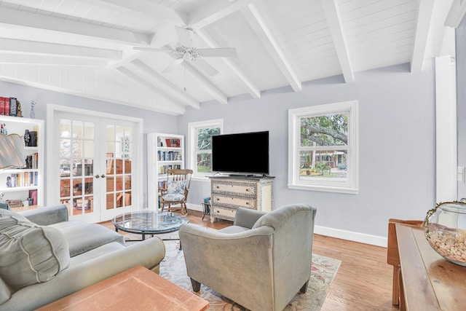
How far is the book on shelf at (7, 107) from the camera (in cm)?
300.6
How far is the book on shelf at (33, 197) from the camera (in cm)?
334.0
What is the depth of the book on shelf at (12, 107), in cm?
304.8
